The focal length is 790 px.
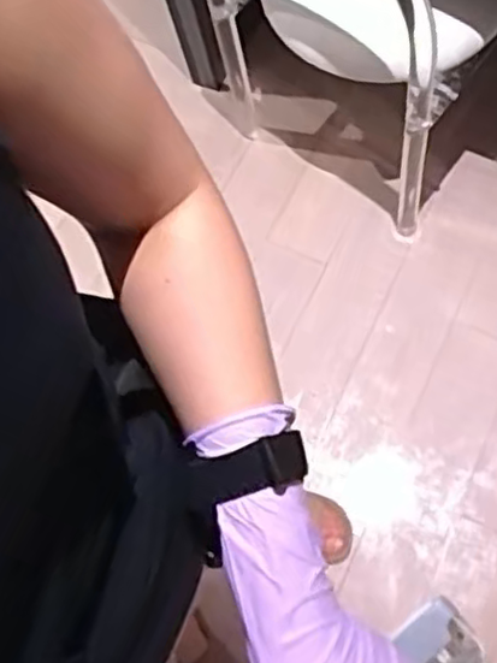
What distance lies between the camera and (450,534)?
1312 mm

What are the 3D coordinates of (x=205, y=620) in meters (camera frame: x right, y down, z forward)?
(-0.059, 0.437, 1.306)

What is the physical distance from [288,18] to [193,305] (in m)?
0.889

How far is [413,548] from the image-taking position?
4.285 ft

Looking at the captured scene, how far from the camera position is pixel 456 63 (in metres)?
1.126

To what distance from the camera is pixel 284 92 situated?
1556mm

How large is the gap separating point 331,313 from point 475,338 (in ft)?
0.872

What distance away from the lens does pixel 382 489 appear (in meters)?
1.348

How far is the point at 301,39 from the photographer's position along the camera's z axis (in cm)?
112.8

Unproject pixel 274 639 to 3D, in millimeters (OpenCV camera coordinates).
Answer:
(13, 129, 358)

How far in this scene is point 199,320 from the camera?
0.372m

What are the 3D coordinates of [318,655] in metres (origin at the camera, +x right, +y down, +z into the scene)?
(0.032, 0.137, 0.361)

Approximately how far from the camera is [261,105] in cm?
155.8

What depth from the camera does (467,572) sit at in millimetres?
1289

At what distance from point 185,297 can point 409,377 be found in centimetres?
108.6
